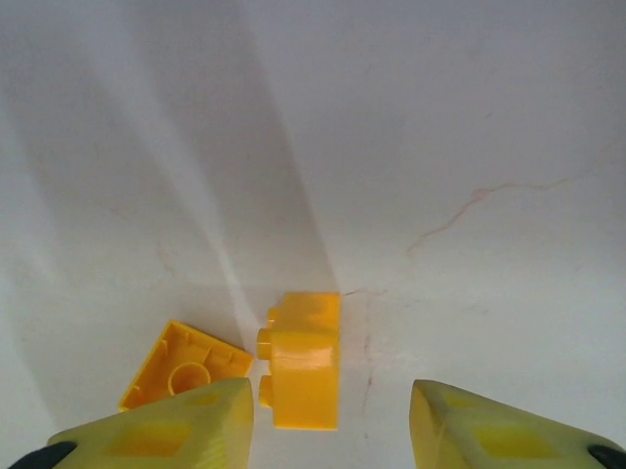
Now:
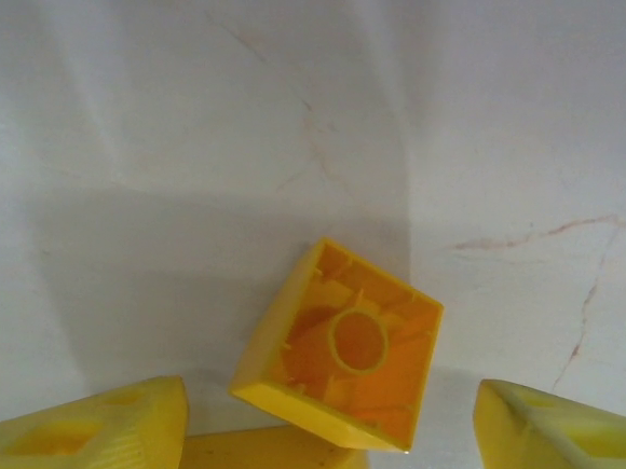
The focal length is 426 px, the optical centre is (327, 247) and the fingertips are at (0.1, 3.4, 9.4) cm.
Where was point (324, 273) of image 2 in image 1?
[168, 341]
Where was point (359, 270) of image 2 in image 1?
[193, 337]
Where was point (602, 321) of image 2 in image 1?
[382, 359]
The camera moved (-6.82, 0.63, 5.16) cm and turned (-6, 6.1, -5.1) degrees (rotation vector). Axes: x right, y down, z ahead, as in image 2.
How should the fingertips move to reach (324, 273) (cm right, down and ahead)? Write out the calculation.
Same point in image 1: (168, 341)
Lens distortion: small
With the camera's turn undone = (168, 341) rotated by (6, -6.1, 5.1) degrees = (111, 282)
Shift in x = 111 - 324 = -213 px
Pixels from centre = 111 - 327 = -216 px
Depth = (focal length * move right - pixels from centre * move ahead) / shift = (426 * (-6.82) - (-216) * 5.16) / (-213) = (-2905.32 - (-1114.56)) / (-213) = -1790.76 / (-213) = 8.4 cm
Right of the camera = (x - centre x) * depth / focal length = (324 - 327) * 8.4 / 426 = -0.1 cm
Down from the camera = (y - centre y) * depth / focal length = (273 - 247) * 8.4 / 426 = 0.5 cm
From the fingertips = (right, down, depth) - fingertips = (-0.1, 0.5, 8.4) - (0.1, 3.4, 9.4) = (-0.2, -2.9, -1.0) cm
Between the fingers? no
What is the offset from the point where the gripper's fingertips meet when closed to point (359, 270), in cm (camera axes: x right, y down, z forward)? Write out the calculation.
Same point in image 1: (193, 337)
Lens distortion: small
With the camera's turn undone = (193, 337) rotated by (6, -6.1, 5.1) degrees = (138, 279)
Shift in x = 138 - 359 = -221 px
Pixels from centre = 138 - 327 = -189 px
Depth = (focal length * move right - pixels from centre * move ahead) / shift = (426 * (-6.82) - (-189) * 5.16) / (-221) = (-2905.32 - (-975.24)) / (-221) = -1930.08 / (-221) = 8.7 cm
Right of the camera = (x - centre x) * depth / focal length = (359 - 327) * 8.7 / 426 = 0.7 cm
Down from the camera = (y - centre y) * depth / focal length = (270 - 247) * 8.7 / 426 = 0.5 cm
From the fingertips = (right, down, depth) - fingertips = (0.7, 0.5, 8.7) - (0.1, 3.4, 9.4) = (0.6, -2.9, -0.7) cm
Between the fingers? no
